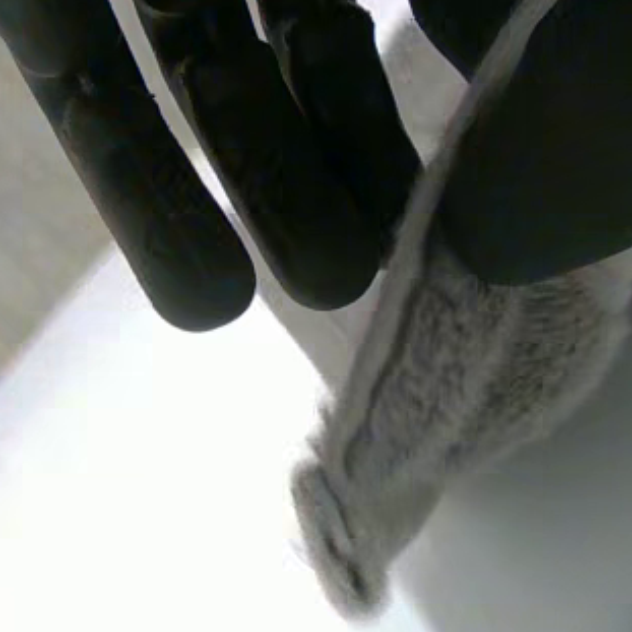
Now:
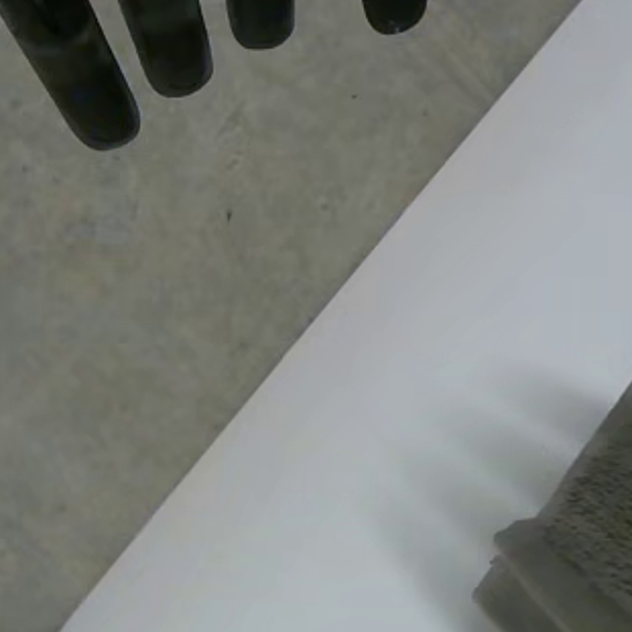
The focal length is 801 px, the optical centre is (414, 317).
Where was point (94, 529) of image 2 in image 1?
[10, 309]
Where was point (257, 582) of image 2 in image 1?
[156, 327]
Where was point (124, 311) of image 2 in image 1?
[36, 103]
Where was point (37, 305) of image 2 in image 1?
out of view
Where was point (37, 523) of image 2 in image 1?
out of view
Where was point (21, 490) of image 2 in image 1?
out of view
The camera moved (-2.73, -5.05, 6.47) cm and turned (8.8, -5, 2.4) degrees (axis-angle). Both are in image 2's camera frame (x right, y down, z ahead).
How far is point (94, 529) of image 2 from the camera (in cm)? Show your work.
In image 1: (10, 309)
Lens distortion: small
With the camera's turn undone = (10, 309) rotated by (-8.8, 5, -2.4) degrees = (93, 446)
Parallax in y = 446 - 529 = -83 px
Pixels from centre = 446 - 317 = 129 px
Depth = (focal length · move down - pixels from centre · move ahead) / parallax = (801 · (-5.05) - 129 · 6.47) / (-83) = (-4045.05 - 834.63) / (-83) = -4879.68 / (-83) = 58.8 cm
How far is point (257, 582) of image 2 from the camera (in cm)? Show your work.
In image 1: (156, 327)
Lens distortion: small
With the camera's turn undone = (156, 327) rotated by (-8.8, 5, -2.4) degrees = (231, 459)
Parallax in y = 459 - 582 = -123 px
Pixels from centre = 459 - 317 = 142 px
Depth = (focal length · move down - pixels from centre · move ahead) / parallax = (801 · (-5.05) - 142 · 6.47) / (-123) = (-4045.05 - 918.74) / (-123) = -4963.79 / (-123) = 40.4 cm
